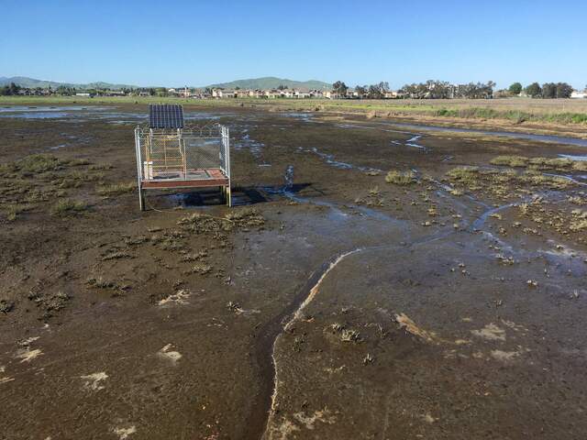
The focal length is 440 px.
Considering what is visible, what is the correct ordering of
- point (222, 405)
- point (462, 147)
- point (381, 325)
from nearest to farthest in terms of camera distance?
point (222, 405) → point (381, 325) → point (462, 147)

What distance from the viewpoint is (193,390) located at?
6230 millimetres

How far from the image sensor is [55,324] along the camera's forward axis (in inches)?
307

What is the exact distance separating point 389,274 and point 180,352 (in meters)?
5.48

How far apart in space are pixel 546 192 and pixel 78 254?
19702 millimetres

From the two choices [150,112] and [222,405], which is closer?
[222,405]

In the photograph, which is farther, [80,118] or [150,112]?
[80,118]

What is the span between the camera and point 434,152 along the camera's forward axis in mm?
33844

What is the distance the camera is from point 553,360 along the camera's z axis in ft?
23.9

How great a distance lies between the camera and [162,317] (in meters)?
8.21

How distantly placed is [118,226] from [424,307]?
9452 millimetres

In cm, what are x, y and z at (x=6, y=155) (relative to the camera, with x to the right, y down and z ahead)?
(-1845, -416, 2800)

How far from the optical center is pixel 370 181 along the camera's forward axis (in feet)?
72.4

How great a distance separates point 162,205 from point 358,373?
36.9 ft

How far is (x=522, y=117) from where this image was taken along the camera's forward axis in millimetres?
62250

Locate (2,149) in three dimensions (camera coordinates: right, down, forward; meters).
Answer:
(-20.35, -4.90, 30.41)

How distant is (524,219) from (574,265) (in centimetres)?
434

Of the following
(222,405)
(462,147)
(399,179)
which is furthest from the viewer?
(462,147)

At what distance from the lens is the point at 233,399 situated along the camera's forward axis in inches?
240

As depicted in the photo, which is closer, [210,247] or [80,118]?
[210,247]

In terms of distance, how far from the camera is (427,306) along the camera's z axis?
9000mm

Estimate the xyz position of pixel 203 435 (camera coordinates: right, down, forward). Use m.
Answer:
(-1.12, 2.68, 5.41)

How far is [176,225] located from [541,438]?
10852mm
